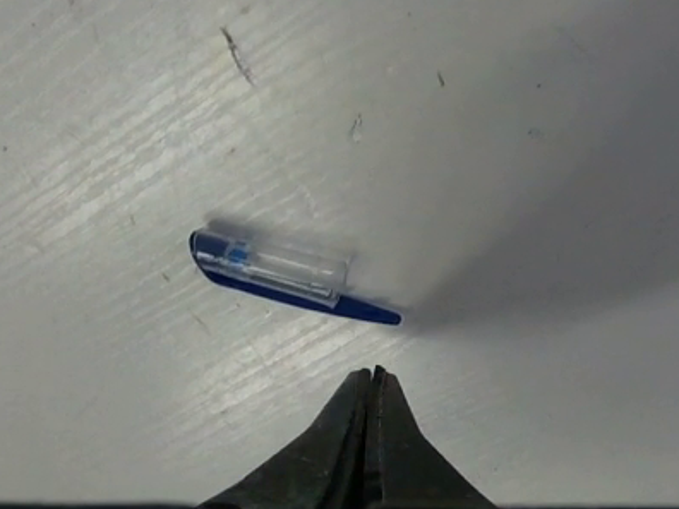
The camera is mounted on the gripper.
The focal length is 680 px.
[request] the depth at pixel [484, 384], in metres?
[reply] About 0.165 metres.
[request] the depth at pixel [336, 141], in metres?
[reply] About 0.149 metres.
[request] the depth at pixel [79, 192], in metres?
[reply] About 0.164 metres.
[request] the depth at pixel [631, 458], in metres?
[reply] About 0.165 metres.
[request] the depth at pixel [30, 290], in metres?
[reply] About 0.177 metres.
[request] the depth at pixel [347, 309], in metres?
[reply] About 0.162 metres.
